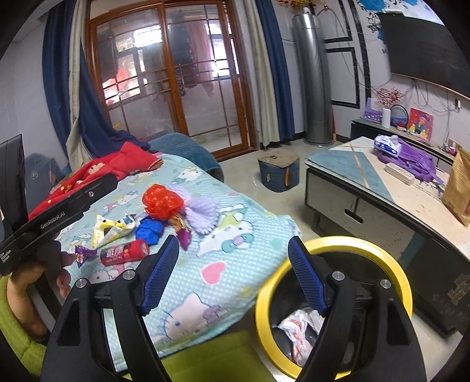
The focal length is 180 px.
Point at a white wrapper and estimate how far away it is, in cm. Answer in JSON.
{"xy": [297, 329], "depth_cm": 32.4}
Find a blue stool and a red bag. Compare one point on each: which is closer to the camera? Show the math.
Blue stool: pixel (278, 170), depth ≈ 128.1 cm
Red bag: pixel (162, 201), depth ≈ 29.5 cm
Depths: 29.5 < 128.1
Closer: red bag
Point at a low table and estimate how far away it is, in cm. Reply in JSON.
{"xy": [367, 188], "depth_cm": 54.6}
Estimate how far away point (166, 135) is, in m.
1.534
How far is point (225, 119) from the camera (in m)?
2.086
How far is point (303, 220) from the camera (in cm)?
108.0
